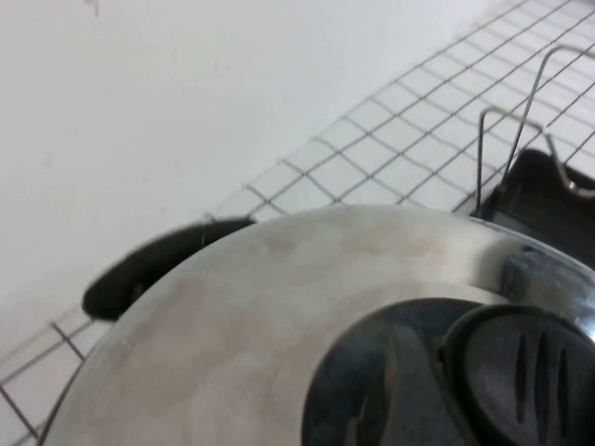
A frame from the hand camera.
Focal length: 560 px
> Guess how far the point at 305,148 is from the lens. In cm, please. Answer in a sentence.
The z-distance from the camera to the point at 305,148 is 61.8 cm.
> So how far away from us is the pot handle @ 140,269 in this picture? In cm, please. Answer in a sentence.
The range from the camera to the pot handle @ 140,269 is 24.1 cm.
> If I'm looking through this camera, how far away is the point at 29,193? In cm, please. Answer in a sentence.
The distance between the lens and the point at 29,193 is 36.2 cm.
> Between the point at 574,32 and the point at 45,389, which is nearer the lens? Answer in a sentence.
When the point at 45,389 and the point at 574,32 are compared by distance to the camera, the closer is the point at 45,389.
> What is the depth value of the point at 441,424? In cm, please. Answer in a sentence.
The camera sees the point at 441,424 at a depth of 7.7 cm.
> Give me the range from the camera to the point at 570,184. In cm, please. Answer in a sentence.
From the lens, the point at 570,184 is about 51.5 cm away.
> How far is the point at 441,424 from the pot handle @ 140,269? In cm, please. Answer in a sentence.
The real-world distance between the point at 441,424 and the pot handle @ 140,269 is approximately 18.5 cm.
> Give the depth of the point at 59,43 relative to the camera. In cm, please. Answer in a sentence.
The camera is separated from the point at 59,43 by 31.7 cm.
